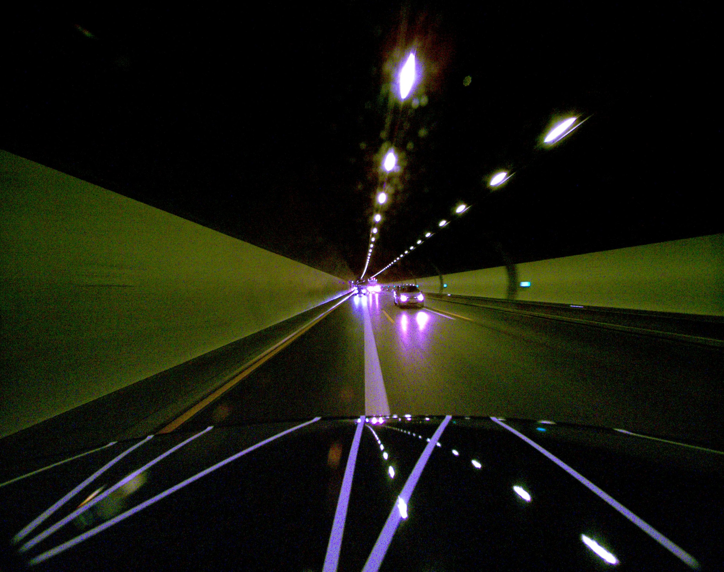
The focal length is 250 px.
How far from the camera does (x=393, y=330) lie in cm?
916

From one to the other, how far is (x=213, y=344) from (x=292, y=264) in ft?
25.5

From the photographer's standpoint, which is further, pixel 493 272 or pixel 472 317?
pixel 493 272

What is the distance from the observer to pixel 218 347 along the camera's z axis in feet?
20.9

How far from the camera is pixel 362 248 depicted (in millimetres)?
37376

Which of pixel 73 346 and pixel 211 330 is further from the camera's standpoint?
pixel 211 330

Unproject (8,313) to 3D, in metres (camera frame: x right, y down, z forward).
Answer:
(-3.95, 0.28, 2.83)

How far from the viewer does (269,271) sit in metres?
10.5

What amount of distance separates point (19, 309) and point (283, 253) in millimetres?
9070

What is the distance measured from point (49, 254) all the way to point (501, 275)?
26634 mm

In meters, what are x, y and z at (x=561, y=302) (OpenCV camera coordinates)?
(12.54, 0.87, 16.10)

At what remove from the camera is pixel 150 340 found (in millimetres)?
4555

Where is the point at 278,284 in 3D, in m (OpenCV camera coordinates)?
(-3.89, -0.21, 11.71)

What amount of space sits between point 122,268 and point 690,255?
17760 millimetres

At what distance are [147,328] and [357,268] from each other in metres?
63.1

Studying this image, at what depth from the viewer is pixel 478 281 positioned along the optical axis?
93.8ft

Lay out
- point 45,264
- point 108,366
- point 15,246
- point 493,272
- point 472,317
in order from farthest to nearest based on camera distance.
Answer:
point 493,272, point 472,317, point 108,366, point 45,264, point 15,246

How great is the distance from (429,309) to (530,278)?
32.4 ft

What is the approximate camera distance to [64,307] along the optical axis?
11.0 ft

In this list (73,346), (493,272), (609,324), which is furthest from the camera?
(493,272)

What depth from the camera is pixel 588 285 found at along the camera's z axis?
47.7 ft

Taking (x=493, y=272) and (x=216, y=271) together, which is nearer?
(x=216, y=271)

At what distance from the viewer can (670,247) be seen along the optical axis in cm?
1049
